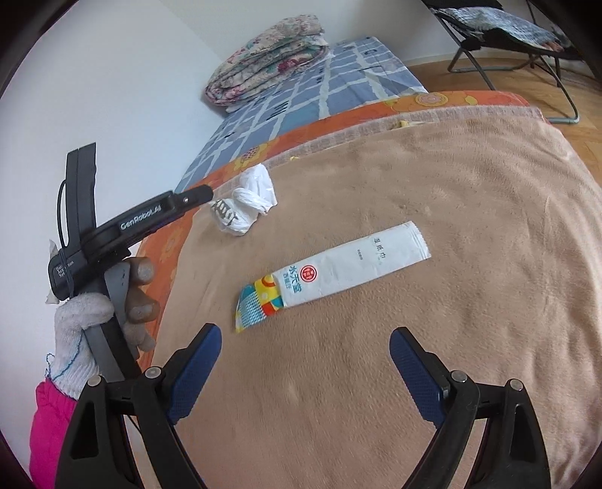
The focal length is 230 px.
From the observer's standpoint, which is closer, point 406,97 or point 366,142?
point 366,142

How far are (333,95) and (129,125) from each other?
34.46 inches

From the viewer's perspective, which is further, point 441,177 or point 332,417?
point 441,177

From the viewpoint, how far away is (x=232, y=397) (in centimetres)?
20.0

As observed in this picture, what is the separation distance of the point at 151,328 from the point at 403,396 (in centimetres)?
45.3

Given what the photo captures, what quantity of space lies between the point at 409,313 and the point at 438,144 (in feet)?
0.637

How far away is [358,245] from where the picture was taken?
0.616 feet

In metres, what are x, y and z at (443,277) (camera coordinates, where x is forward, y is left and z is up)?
(0.155, -0.107, -0.012)

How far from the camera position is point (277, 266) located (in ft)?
0.813

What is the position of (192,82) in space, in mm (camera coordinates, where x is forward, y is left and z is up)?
(937, 653, 1054)

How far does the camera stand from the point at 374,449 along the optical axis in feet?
0.391

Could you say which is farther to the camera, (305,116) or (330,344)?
(305,116)

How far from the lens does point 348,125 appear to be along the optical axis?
345mm

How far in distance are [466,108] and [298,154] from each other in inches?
10.49

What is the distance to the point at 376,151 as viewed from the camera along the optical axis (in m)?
0.251

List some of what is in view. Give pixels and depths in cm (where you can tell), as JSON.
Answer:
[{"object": "tan fleece blanket", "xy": [432, 285], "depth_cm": 15.7}, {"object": "white knit glove", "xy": [81, 319]}, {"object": "pink sleeve", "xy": [51, 425]}, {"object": "long flat white wet-wipe sachet", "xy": [335, 272], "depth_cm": 19.0}]

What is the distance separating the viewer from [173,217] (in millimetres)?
169

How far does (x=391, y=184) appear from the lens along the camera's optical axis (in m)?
0.219
